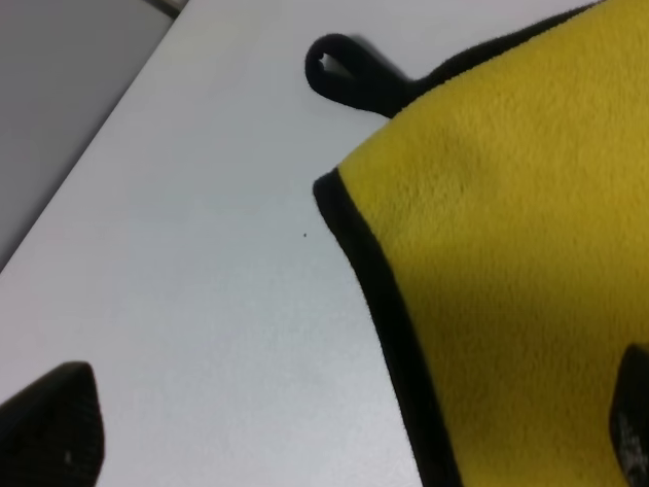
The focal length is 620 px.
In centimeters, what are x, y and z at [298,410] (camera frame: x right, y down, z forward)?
(-0.8, 5.4, 20.5)

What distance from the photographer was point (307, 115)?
8.93 inches

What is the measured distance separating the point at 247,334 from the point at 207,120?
90 millimetres

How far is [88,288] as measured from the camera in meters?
0.271

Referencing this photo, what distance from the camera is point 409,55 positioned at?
0.688 ft

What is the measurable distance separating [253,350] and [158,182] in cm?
8.7

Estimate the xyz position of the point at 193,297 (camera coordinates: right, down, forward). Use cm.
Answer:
(-5.0, 2.0, 23.8)

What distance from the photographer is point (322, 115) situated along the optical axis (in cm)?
22.3

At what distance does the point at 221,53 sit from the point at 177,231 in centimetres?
7.5

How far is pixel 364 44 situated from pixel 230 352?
0.389 feet

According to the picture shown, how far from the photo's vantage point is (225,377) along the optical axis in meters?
0.223

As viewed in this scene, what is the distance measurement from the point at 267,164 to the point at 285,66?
0.126ft

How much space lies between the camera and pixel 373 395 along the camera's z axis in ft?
0.630

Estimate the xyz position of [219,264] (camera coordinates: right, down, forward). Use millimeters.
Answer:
(-39, 8, 234)

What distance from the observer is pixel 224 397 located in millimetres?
222

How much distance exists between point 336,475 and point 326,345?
3.9 centimetres

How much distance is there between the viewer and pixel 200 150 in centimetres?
25.2

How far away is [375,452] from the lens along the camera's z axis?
18.9 centimetres
